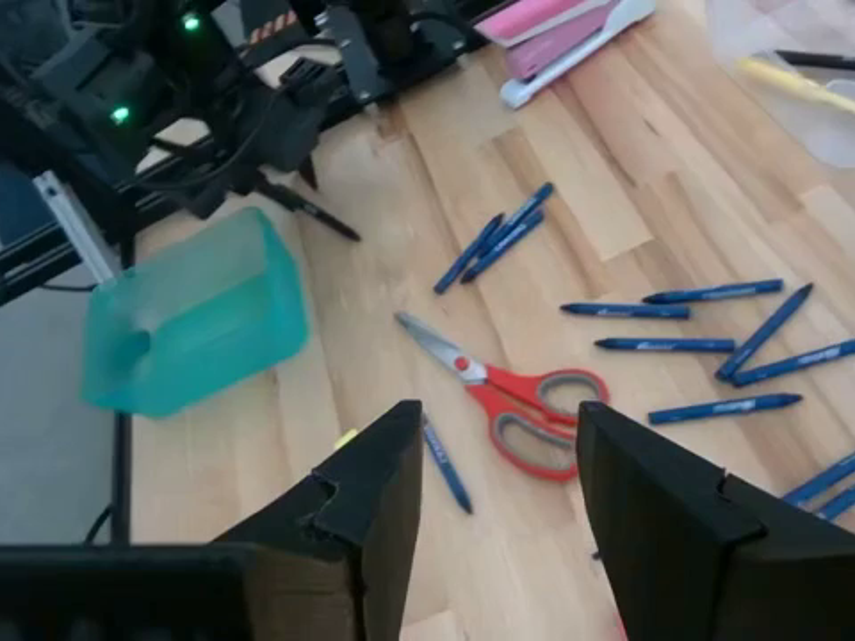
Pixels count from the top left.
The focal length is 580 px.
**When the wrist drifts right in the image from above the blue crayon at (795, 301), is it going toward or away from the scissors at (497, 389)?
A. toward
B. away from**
B

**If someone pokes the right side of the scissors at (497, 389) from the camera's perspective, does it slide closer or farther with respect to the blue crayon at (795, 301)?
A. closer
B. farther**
B

